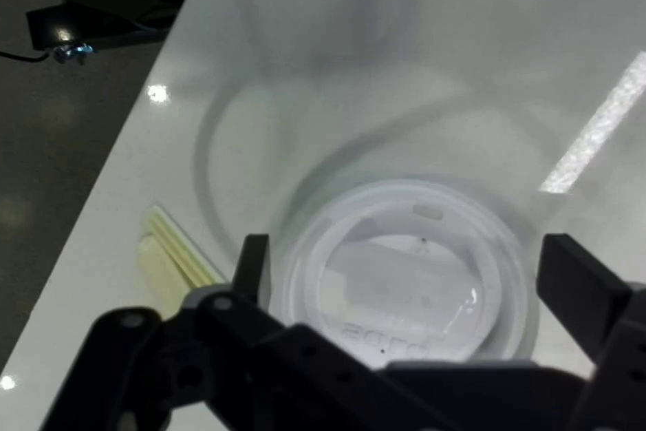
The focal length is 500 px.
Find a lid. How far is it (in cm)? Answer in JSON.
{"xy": [402, 264], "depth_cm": 19.2}
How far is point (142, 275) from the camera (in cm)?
21.2
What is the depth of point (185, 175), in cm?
20.1
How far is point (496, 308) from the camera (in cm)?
18.9
